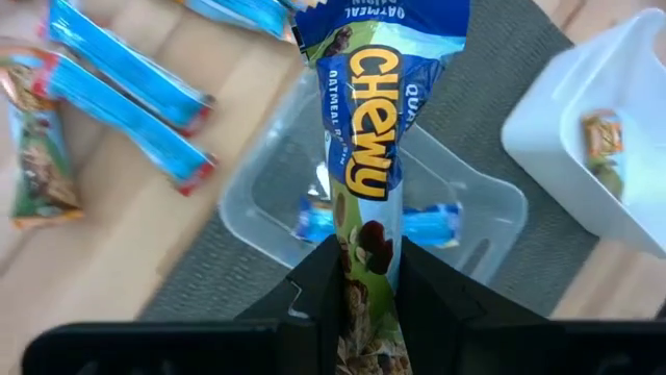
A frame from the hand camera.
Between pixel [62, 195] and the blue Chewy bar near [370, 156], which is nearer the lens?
The blue Chewy bar near [370, 156].
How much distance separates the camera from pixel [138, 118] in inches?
9.7 in.
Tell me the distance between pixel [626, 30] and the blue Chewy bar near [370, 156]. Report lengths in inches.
12.2 in.
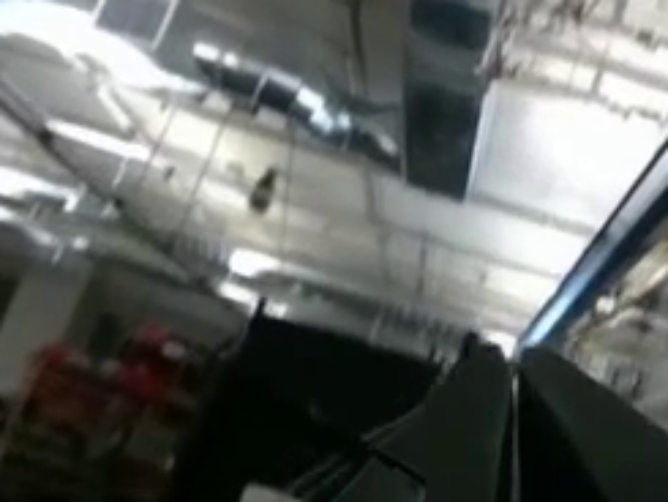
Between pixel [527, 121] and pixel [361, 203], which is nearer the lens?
Pixel [527, 121].
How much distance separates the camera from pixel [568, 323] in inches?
177.5 in.
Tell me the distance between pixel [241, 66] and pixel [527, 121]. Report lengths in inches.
51.3 in.
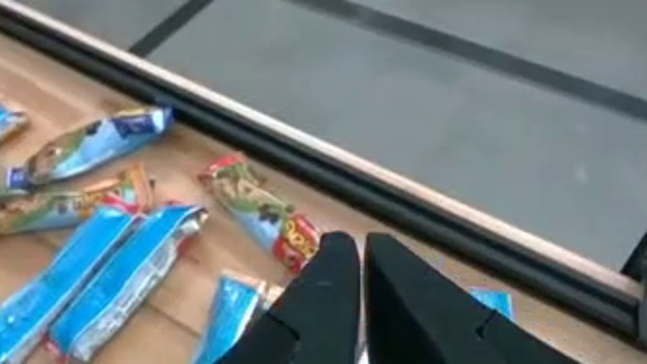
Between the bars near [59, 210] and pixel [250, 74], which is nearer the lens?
The bars near [59, 210].
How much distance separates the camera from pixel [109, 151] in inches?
18.5 in.
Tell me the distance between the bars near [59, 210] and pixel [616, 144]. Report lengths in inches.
57.1 in.
